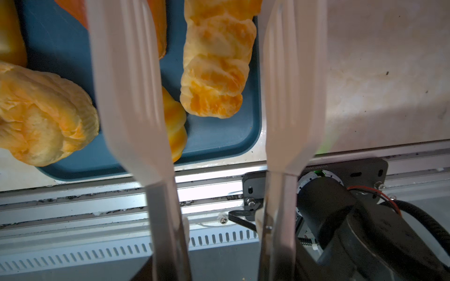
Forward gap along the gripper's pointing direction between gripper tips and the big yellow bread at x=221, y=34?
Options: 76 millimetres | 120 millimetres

76 millimetres

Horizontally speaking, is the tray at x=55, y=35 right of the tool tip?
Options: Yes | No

No

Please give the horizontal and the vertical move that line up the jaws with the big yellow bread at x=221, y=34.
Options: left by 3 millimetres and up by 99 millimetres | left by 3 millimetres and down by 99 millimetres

left by 3 millimetres and up by 99 millimetres

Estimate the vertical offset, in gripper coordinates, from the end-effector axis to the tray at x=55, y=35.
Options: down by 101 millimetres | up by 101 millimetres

up by 101 millimetres

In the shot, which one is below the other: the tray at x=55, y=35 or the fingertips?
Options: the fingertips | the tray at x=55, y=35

the fingertips

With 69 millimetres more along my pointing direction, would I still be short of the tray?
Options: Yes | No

Yes

